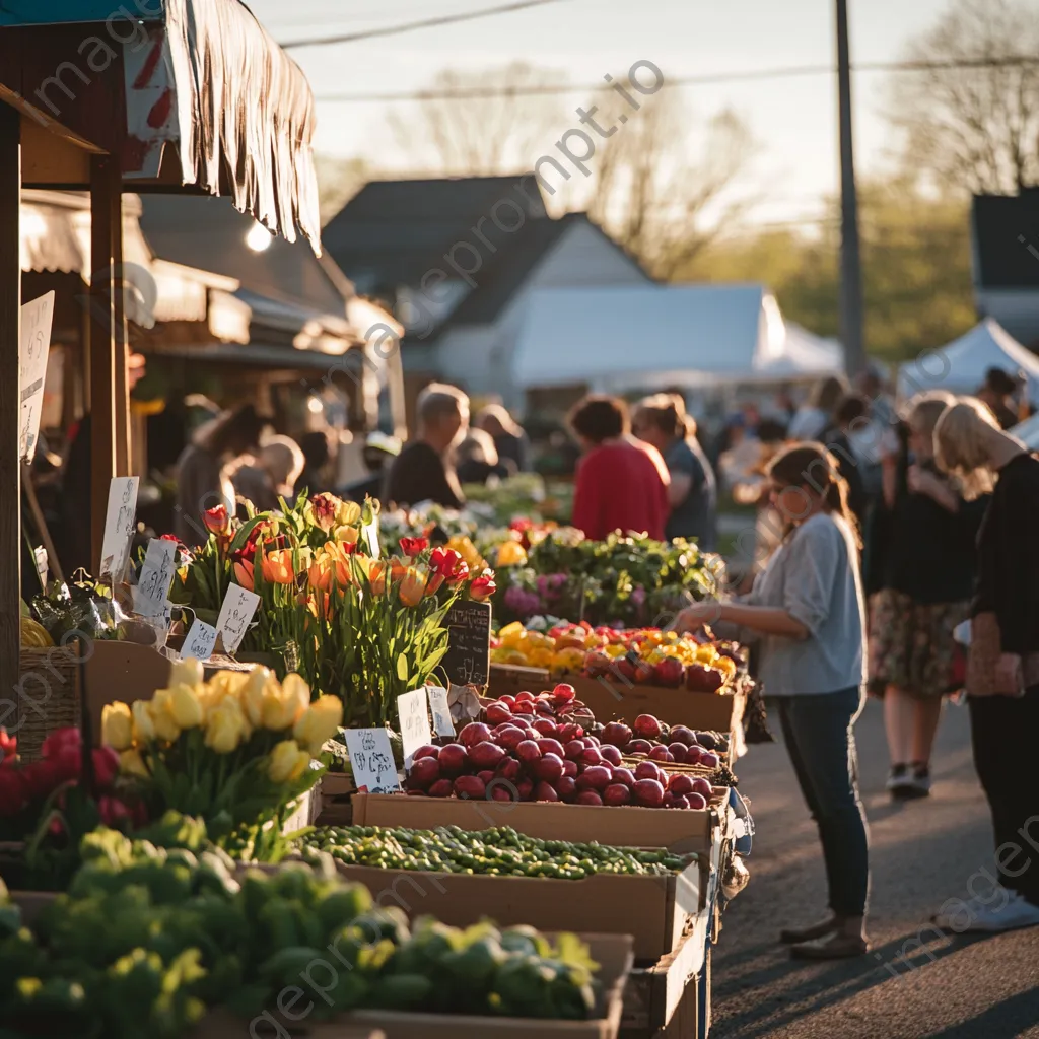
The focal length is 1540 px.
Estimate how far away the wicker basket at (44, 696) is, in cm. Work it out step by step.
Endpoints: (28, 647), (28, 761)
Physical span ~ 27.4 cm
Span in pixels = 761 - 647 = 114 px
Distance = focal length * physical span / span in pixels = 1540 * 27.4 / 114 = 370.1 cm
